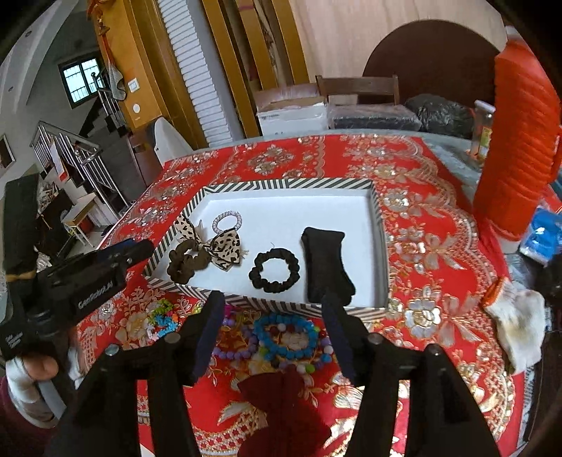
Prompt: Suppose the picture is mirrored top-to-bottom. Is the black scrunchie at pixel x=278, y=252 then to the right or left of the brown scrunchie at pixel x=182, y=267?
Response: right

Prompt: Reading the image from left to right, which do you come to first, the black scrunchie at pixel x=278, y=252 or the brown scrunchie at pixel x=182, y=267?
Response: the brown scrunchie

